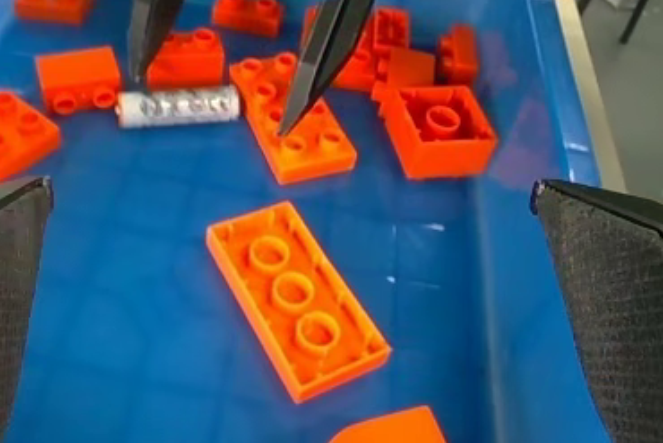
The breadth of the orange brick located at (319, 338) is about 3.0 cm.
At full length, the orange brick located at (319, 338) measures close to 5.8 cm.
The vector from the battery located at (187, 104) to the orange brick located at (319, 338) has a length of 10.1 cm.
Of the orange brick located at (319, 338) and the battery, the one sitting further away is the battery.
